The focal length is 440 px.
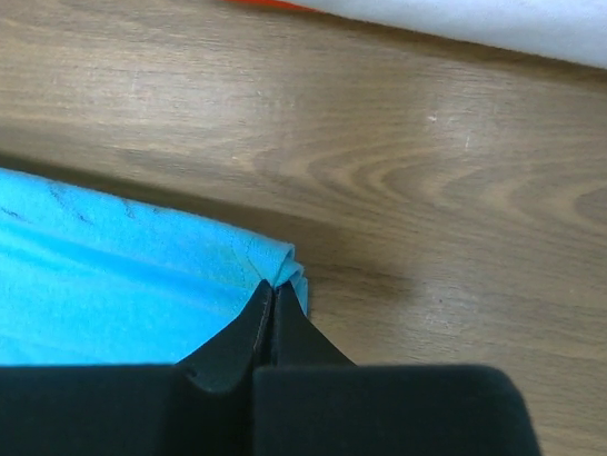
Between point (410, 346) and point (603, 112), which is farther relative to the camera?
point (410, 346)

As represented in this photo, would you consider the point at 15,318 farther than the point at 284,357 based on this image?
Yes

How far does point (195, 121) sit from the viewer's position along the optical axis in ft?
0.561

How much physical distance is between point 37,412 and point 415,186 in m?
0.148

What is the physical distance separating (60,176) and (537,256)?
0.645ft

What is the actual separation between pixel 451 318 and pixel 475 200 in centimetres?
4.7

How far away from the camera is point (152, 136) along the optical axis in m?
0.176

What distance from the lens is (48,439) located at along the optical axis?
0.099 ft

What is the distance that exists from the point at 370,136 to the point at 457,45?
0.137 feet

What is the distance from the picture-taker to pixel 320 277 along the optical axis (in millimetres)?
177

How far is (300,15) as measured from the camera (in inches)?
6.15

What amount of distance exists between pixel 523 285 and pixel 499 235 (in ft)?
0.070

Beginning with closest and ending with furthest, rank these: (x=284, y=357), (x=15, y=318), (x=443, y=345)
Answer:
(x=284, y=357) < (x=443, y=345) < (x=15, y=318)

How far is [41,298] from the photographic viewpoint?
0.646ft

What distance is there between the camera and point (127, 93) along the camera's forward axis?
173mm

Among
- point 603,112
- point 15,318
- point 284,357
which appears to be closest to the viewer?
point 284,357

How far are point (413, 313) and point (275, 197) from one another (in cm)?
7.1

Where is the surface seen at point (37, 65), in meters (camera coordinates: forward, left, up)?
(0.177, 0.111, 0.068)

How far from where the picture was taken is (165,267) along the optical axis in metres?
0.177

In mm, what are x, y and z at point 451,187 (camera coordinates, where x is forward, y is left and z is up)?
(160, -54, 15)

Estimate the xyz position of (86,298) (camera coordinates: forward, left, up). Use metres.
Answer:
(0.192, 0.098, -0.032)

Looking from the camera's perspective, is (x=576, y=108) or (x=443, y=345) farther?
(x=443, y=345)

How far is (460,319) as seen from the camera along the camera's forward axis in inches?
6.72
